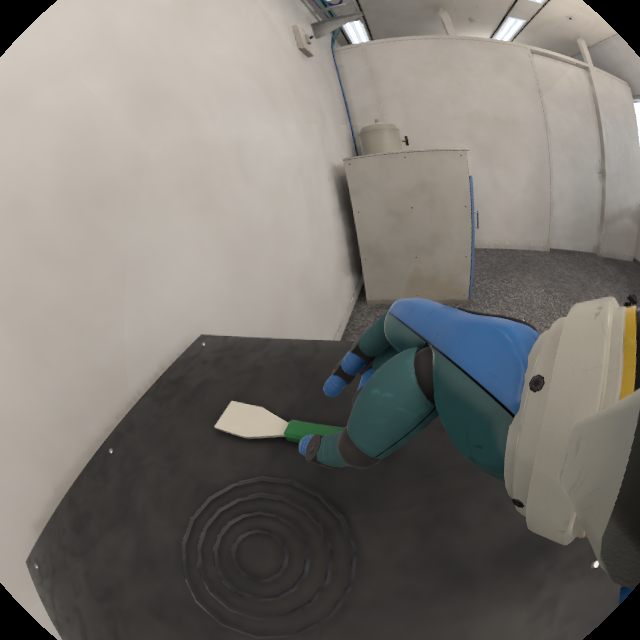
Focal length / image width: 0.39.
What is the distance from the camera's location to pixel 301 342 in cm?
32.0

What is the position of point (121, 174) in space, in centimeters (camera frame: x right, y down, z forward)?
(-32.0, -23.5, 26.2)

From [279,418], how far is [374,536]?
0.430ft

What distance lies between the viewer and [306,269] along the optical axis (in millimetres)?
931

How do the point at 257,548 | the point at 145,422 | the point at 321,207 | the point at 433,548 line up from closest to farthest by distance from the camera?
the point at 433,548
the point at 257,548
the point at 145,422
the point at 321,207

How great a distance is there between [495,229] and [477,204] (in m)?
0.309

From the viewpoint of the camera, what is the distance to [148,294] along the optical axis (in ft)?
1.139

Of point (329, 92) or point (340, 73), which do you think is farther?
point (340, 73)

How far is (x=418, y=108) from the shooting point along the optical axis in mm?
1519

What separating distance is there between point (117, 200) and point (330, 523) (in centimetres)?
48.0

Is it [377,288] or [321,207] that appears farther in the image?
[377,288]

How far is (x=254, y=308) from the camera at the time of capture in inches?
24.99

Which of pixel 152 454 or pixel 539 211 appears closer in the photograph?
pixel 152 454

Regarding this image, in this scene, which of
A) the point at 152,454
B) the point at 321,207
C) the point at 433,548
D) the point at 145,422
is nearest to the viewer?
the point at 433,548

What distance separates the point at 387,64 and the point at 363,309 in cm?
225.5

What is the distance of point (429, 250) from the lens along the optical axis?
123.9 centimetres

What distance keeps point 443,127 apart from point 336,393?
2.472 meters

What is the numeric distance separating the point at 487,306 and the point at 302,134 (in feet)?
4.421

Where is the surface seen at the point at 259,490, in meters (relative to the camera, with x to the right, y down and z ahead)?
(-0.047, 0.133, 0.159)

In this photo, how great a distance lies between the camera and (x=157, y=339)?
1.199 feet

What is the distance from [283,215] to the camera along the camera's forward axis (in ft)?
2.496

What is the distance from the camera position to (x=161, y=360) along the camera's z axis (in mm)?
371

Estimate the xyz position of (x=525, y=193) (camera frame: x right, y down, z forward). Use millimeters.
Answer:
(1937, -1193, 1568)
